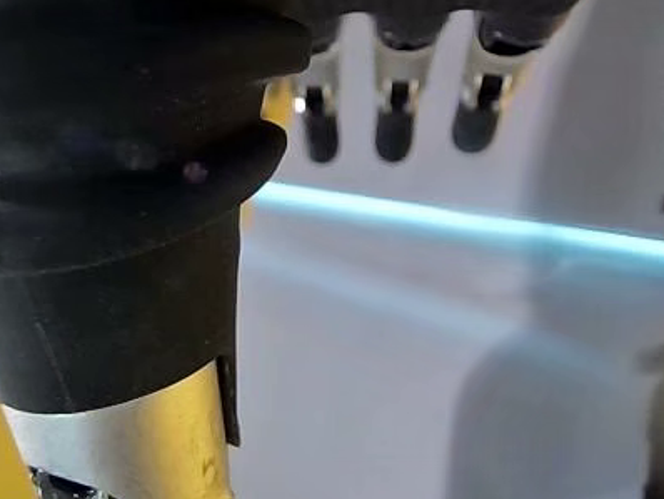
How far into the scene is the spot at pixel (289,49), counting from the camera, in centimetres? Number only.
6.2
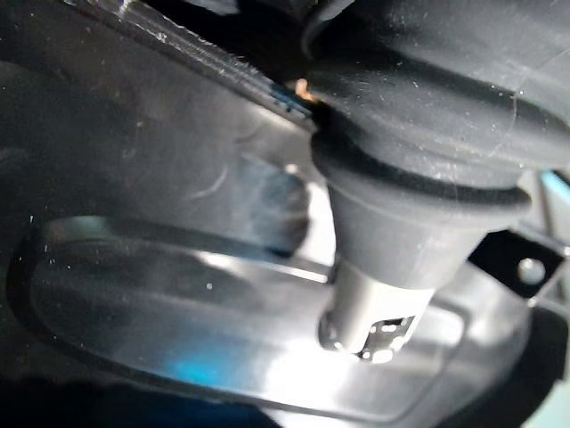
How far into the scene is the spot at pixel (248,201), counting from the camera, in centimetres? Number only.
14.4
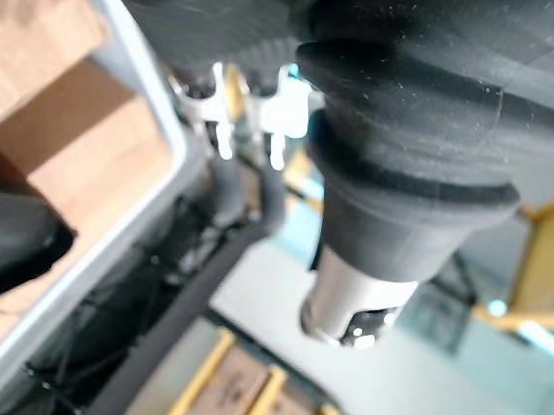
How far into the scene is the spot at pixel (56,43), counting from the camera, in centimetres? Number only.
20.6
